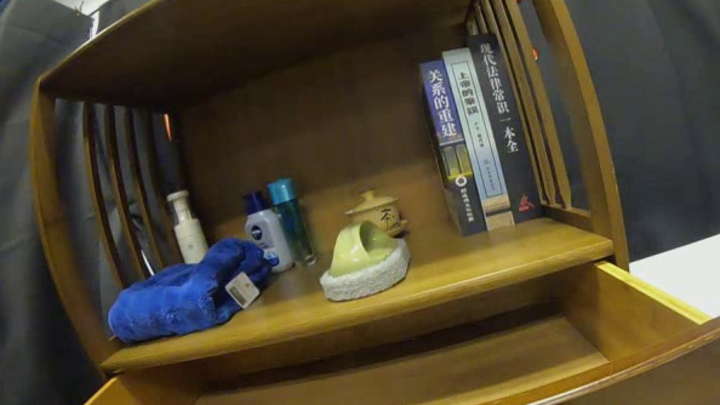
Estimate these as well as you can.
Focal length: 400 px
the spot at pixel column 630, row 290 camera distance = 22 centimetres
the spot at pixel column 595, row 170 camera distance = 28 centimetres
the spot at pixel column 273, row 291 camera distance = 48 centimetres
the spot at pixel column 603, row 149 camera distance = 27 centimetres
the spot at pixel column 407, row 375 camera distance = 38 centimetres
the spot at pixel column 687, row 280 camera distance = 38 centimetres
